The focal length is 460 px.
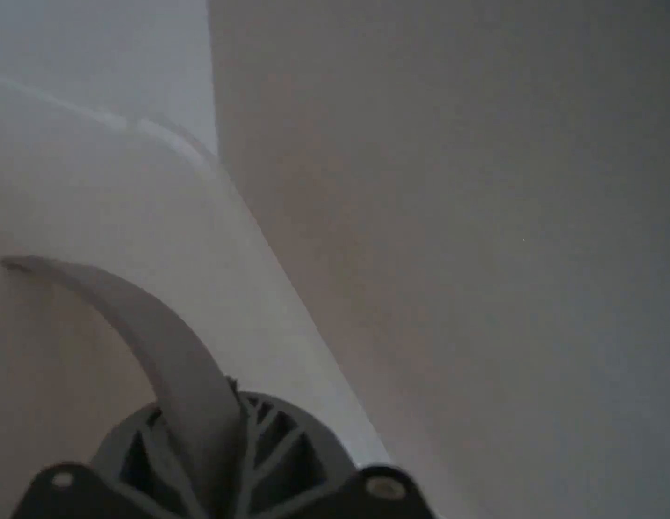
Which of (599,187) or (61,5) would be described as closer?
(599,187)

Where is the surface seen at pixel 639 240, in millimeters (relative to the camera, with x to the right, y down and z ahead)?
(120, -7, 184)

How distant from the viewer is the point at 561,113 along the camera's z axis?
0.637ft

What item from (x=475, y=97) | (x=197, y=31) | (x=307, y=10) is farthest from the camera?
(x=197, y=31)

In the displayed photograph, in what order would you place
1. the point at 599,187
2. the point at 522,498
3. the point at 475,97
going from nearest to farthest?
the point at 599,187
the point at 475,97
the point at 522,498

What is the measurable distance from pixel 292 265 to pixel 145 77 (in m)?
0.20

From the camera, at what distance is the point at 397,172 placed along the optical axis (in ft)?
0.89

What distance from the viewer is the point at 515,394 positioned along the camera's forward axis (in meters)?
0.25

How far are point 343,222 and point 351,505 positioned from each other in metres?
0.26

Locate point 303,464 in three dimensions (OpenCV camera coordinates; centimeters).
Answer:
(-0.5, 4.2, 9.2)

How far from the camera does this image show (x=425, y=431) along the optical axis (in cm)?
31.4

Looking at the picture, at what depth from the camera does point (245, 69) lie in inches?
14.05

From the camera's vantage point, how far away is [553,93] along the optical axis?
19.4 cm

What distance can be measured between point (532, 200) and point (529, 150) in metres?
0.02

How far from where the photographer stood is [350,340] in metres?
0.35

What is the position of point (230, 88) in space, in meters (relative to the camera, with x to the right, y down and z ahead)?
(-0.086, -0.150, 0.382)

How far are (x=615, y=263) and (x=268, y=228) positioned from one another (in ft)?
0.88

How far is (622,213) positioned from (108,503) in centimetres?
20.1

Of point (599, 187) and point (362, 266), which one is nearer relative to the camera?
point (599, 187)

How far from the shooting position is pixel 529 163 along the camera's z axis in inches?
8.33

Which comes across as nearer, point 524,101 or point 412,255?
point 524,101

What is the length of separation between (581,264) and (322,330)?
0.710ft

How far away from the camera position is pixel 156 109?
1.231ft
